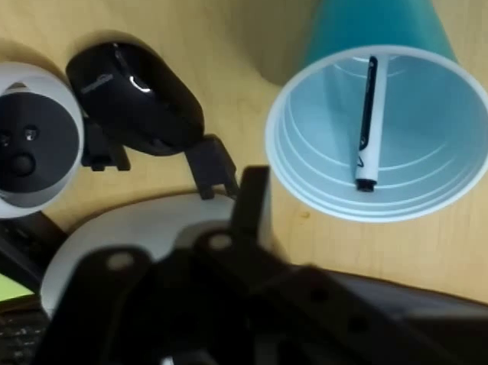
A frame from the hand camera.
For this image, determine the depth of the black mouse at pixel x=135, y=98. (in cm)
around 33.4 centimetres
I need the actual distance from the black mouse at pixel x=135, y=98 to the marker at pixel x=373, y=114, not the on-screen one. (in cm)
around 14.6 centimetres
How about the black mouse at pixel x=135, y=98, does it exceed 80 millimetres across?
no
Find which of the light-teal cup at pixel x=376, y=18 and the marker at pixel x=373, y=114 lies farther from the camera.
the marker
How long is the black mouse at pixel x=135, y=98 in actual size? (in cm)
around 8.6 centimetres
